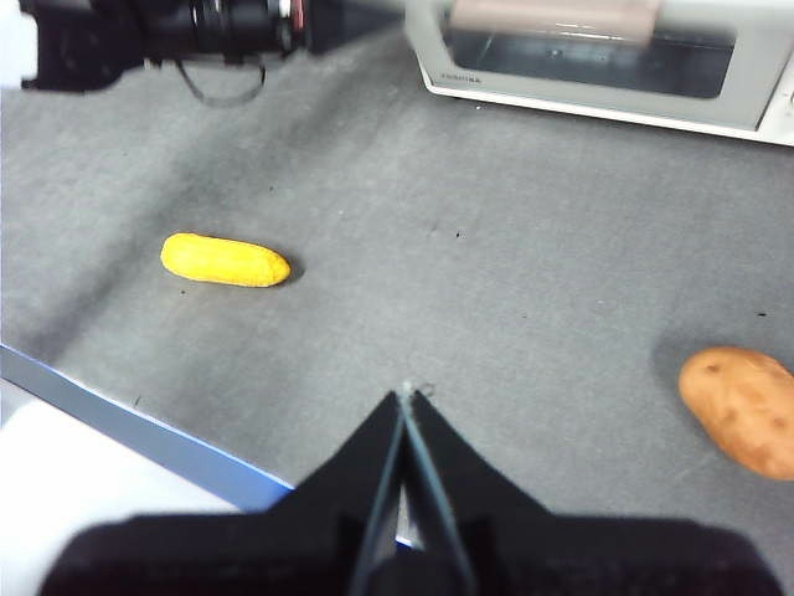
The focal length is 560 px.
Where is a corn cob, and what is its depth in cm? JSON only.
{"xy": [226, 260], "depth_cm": 51.5}
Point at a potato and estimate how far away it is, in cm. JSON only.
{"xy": [746, 410], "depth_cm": 34.5}
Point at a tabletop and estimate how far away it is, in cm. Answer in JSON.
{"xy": [498, 250], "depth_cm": 49.7}
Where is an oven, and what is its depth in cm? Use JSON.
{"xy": [608, 55], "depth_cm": 44.9}
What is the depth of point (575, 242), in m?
0.483
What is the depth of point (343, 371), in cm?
48.2
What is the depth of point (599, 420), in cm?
41.5
